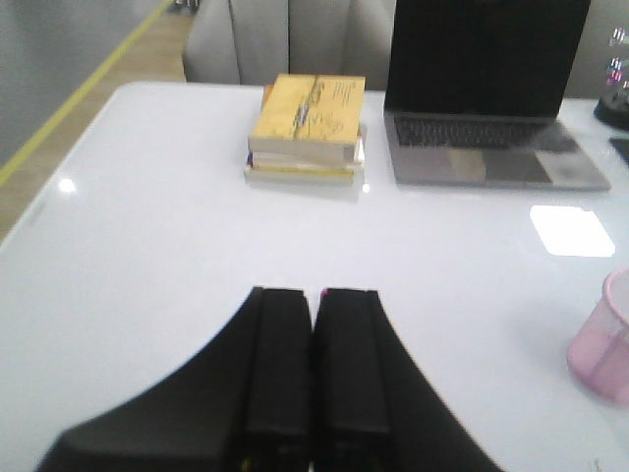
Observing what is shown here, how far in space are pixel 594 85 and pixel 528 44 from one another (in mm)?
360

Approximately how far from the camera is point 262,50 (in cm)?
112.9

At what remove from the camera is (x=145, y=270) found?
1.783 feet

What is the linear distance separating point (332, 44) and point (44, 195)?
0.739 meters

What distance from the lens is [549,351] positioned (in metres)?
0.478

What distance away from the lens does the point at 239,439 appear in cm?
7.0

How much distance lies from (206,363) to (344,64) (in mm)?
1143

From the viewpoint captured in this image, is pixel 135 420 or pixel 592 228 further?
pixel 592 228

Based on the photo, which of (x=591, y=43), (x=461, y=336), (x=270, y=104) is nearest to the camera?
(x=461, y=336)

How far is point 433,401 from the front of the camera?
0.078 meters

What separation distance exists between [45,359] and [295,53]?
0.906 m

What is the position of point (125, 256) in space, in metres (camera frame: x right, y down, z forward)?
(-0.220, 0.049, 0.560)

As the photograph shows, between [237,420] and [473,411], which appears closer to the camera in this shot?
[237,420]

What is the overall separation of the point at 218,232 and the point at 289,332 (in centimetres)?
51.0

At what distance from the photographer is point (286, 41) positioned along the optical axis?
114.8cm

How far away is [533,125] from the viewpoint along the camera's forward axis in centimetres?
80.8

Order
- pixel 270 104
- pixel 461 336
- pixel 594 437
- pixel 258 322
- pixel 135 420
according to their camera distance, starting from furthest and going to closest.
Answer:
pixel 270 104, pixel 461 336, pixel 594 437, pixel 258 322, pixel 135 420

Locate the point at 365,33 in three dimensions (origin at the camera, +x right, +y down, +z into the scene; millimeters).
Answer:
(112, -405, 1089)

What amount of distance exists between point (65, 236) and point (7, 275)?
0.244 ft

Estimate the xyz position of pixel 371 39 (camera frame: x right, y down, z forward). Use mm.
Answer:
(127, -389, 1082)

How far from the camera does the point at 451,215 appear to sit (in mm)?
632

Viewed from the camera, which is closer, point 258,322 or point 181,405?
point 181,405

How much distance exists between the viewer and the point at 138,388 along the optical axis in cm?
43.4
